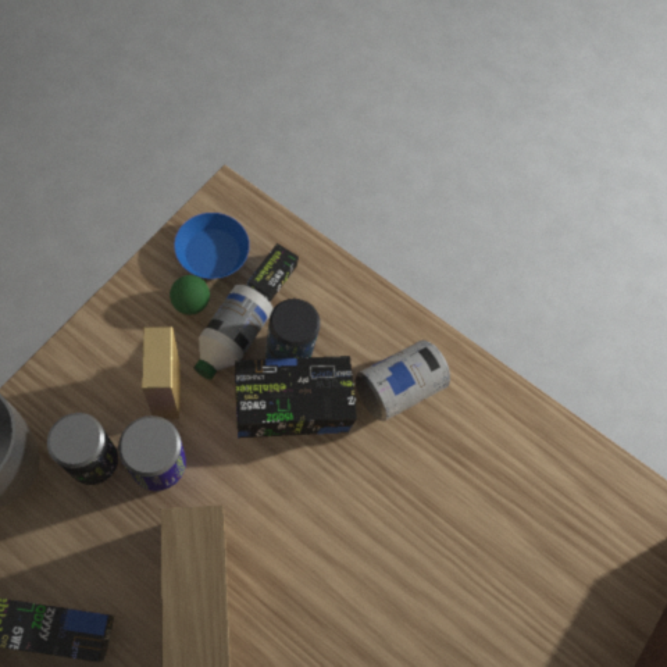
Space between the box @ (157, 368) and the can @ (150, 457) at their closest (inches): 0.9
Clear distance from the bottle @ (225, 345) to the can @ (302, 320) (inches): 0.5
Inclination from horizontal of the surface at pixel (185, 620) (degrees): 0
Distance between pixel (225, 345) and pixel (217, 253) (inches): 7.1
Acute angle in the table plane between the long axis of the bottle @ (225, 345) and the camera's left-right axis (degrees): 60
